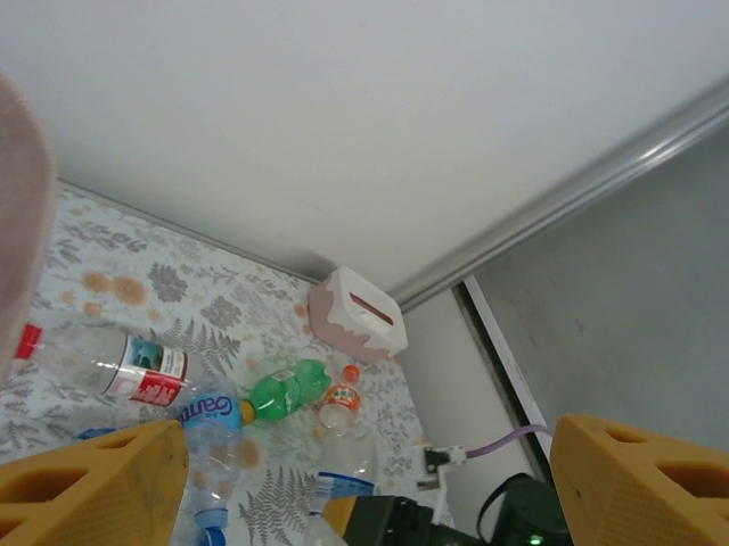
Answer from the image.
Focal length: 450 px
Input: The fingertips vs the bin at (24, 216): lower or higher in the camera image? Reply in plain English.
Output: In the camera image, the fingertips appear lower than the bin at (24, 216).
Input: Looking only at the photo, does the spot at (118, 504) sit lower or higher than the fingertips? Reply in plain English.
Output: In the photo, the spot at (118, 504) appears lower than the fingertips.
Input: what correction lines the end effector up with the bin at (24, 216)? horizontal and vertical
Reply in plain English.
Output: It needs 15.1 centimeters to the left and 1.0 centimeters up.
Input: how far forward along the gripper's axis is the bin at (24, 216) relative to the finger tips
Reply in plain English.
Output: 11.6 centimeters or so.
